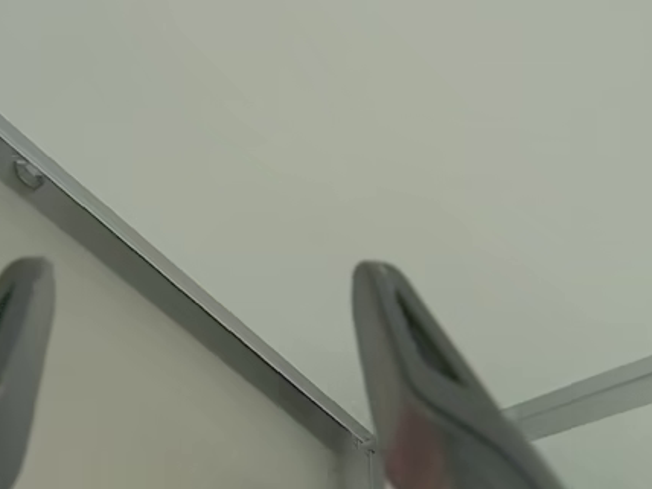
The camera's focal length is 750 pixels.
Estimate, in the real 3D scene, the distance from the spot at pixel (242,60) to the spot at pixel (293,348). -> Straight line: 35.7 centimeters.
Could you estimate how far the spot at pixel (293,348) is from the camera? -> The depth is 84.3 centimeters.
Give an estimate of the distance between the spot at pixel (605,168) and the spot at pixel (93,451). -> Somewhere around 51.6 centimeters.
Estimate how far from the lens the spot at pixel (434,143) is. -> The depth is 66.6 centimeters.
